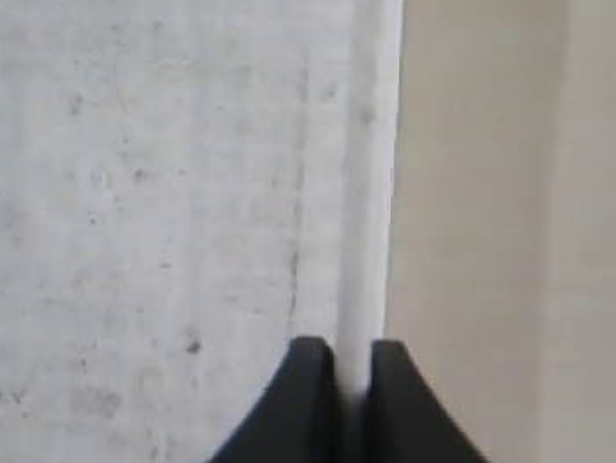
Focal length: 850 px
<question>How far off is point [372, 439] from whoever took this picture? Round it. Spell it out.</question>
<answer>nine centimetres</answer>
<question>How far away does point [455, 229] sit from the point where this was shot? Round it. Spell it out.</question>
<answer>eighteen centimetres</answer>
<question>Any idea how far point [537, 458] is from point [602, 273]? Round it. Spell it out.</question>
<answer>four centimetres</answer>
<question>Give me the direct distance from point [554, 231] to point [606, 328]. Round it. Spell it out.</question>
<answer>two centimetres</answer>
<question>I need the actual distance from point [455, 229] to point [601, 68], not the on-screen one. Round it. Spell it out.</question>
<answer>four centimetres</answer>
